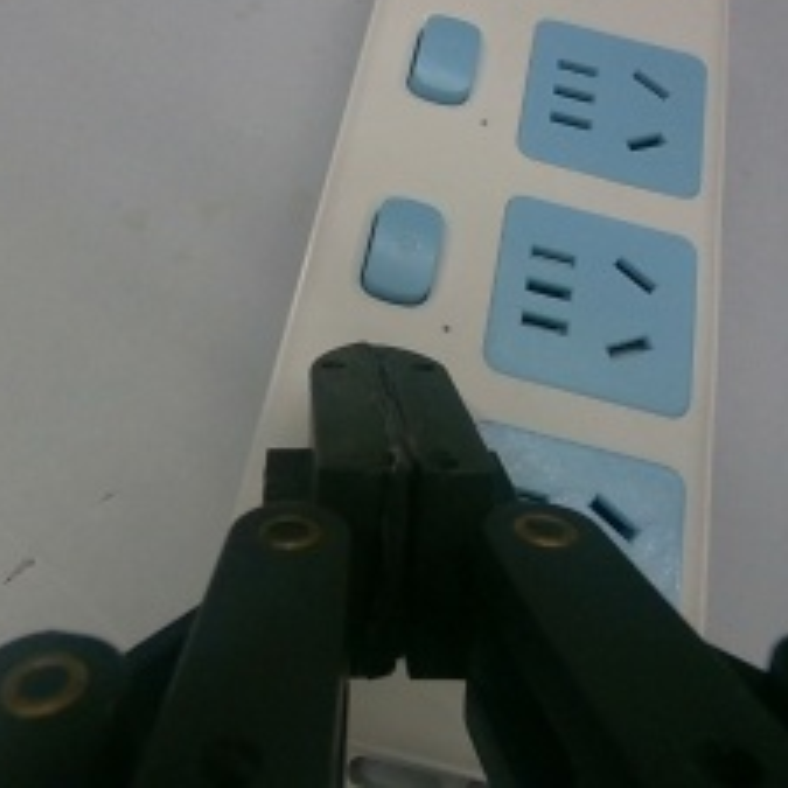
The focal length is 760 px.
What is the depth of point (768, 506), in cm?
14.7
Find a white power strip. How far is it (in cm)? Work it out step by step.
Location: (520, 218)
Edges: (326, 193), (717, 291)
Apparent size = √((717 − 326)² + (291 − 193)²) = 403 px
Real size ≈ 6.9 cm
Depth = focal length × real size ÷ apparent size = 760 × 6.9 ÷ 403 = 13.0 cm
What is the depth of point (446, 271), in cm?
12.6
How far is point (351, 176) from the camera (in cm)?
13.2
